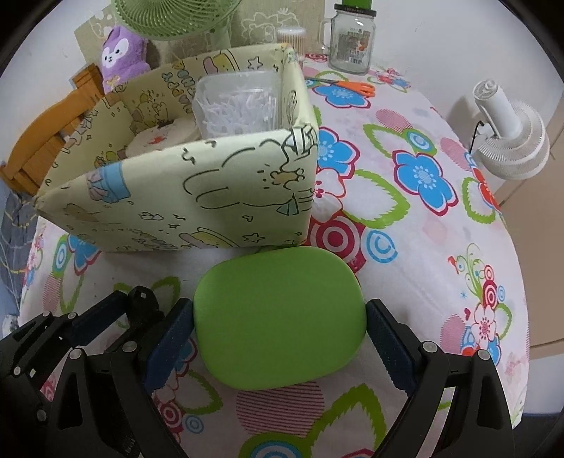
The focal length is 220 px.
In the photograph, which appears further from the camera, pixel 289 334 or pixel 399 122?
pixel 399 122

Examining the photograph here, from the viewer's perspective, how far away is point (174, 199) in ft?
0.299

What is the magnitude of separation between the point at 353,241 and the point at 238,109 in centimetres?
12.4

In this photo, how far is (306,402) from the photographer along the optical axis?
0.111 metres

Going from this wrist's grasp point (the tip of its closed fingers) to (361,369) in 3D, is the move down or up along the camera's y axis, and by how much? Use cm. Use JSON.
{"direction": "down", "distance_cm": 4.8}

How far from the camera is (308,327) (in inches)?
3.97

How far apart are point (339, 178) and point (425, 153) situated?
0.127 meters

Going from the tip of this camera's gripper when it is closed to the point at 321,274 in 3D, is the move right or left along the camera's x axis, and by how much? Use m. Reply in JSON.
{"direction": "right", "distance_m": 0.020}

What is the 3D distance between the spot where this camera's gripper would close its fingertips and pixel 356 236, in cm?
7.4

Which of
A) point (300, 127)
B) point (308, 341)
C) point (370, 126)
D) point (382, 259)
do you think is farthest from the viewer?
point (370, 126)

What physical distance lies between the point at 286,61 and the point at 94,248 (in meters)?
0.246

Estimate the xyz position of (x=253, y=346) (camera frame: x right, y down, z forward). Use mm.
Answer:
(-13, 51, 98)

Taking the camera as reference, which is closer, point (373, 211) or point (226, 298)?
point (226, 298)

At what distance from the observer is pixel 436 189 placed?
0.570 feet

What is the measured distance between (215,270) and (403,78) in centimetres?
48.8

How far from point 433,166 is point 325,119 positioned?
135 millimetres

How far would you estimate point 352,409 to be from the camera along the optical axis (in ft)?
0.347

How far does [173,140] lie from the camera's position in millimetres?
151

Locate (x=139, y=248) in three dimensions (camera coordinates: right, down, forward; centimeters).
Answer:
(-11.4, 0.6, 14.9)

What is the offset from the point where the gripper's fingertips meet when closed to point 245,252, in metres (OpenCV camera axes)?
(-0.026, -0.028, 0.027)

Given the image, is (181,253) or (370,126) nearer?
(181,253)

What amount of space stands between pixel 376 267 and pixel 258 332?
0.316ft

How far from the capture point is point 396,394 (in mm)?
107

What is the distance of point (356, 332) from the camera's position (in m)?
0.099

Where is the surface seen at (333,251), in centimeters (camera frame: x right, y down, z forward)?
(3.8, 0.7, 15.4)

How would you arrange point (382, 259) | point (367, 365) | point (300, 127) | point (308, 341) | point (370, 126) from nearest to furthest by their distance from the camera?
point (300, 127) → point (308, 341) → point (367, 365) → point (382, 259) → point (370, 126)

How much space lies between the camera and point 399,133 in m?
0.210
